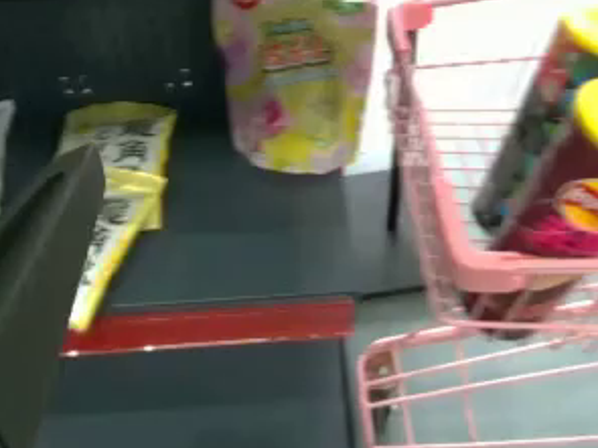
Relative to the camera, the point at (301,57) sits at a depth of 0.68 m.
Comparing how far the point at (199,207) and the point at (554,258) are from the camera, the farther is the point at (199,207).
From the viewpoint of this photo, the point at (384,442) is 1.05 m away.
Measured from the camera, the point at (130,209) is 0.69 m away.
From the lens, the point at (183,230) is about 0.70 m away.
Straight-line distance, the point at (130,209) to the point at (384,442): 0.59 m.
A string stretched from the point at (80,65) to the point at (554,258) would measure 0.58 m.
